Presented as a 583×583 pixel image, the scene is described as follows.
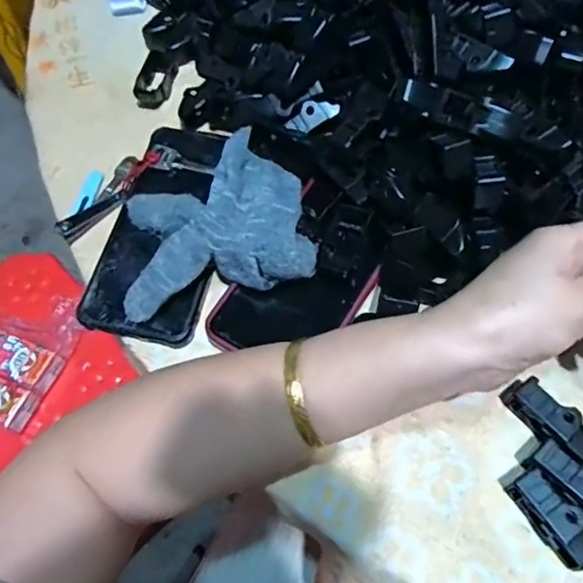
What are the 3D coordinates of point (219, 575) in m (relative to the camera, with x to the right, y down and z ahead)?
(-0.068, 0.270, 0.538)

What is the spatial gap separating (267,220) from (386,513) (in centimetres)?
17.4

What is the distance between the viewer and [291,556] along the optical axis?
1.802ft

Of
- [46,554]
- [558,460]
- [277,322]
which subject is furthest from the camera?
[277,322]

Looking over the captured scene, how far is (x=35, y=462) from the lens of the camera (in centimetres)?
28.4

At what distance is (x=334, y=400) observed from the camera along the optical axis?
262mm

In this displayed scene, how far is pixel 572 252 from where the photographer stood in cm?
26.2

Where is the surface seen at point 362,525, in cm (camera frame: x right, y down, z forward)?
(3.8, 12.4, 30.1)

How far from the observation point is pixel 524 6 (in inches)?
13.84

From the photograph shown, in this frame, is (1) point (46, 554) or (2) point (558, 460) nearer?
(1) point (46, 554)

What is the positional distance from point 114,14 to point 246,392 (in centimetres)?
39.9

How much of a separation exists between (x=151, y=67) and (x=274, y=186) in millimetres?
182

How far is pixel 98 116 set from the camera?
1.478 ft

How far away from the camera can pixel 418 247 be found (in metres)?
0.35

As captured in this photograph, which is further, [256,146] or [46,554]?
[256,146]

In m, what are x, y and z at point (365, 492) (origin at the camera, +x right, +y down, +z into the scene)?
(0.040, 0.109, 0.306)

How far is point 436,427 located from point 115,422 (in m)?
0.18

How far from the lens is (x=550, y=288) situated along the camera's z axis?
0.24 metres

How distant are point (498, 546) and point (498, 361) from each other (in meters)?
0.12

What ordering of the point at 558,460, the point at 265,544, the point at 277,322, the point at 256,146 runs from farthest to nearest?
the point at 265,544 > the point at 256,146 > the point at 277,322 > the point at 558,460

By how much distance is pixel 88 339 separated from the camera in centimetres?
71.6

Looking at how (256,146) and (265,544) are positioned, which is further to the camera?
(265,544)

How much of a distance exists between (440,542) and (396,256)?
6.47 inches
